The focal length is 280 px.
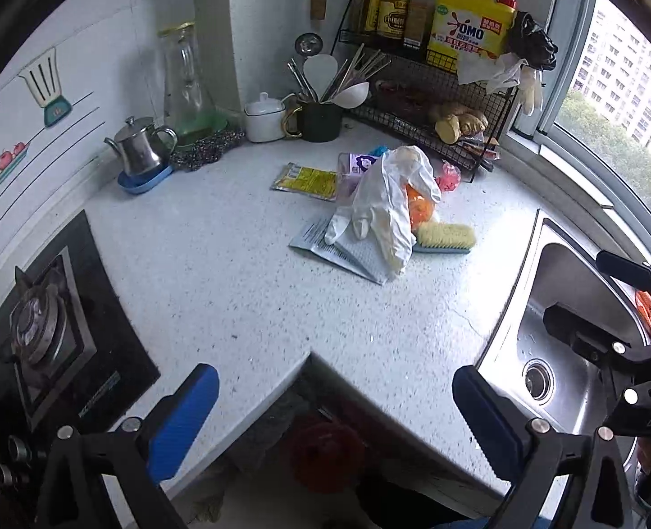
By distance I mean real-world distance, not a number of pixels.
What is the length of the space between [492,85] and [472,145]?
13.1cm

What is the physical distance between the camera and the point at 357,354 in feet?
0.88

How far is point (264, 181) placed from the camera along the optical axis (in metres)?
0.42

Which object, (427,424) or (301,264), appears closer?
(427,424)

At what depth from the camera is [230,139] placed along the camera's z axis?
1.466 feet

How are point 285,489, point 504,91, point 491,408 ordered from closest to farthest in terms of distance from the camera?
point 491,408 < point 504,91 < point 285,489

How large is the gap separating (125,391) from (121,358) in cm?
4.0

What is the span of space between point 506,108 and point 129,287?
2.382ft

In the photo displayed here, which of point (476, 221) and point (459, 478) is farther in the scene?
point (476, 221)

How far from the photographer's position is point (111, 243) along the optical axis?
1.125ft

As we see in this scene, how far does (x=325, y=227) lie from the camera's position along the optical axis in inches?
13.86

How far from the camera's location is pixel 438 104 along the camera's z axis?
1.551 feet

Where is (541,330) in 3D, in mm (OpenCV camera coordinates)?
(500, 142, 478)

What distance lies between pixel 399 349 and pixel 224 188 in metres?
0.35

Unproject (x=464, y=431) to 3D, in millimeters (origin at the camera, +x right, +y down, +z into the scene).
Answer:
(141, 168, 215)

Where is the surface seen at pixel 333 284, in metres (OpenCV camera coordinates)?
(0.009, 0.023, 0.314)

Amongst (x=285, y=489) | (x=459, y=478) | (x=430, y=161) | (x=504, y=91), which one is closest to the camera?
(x=459, y=478)

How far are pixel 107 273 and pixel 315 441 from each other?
27.66 inches

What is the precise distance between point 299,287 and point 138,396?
0.744ft

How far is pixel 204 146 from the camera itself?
1.439ft

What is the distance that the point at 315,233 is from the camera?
13.68 inches

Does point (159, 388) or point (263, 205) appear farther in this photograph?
point (263, 205)

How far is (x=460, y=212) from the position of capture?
0.40 metres
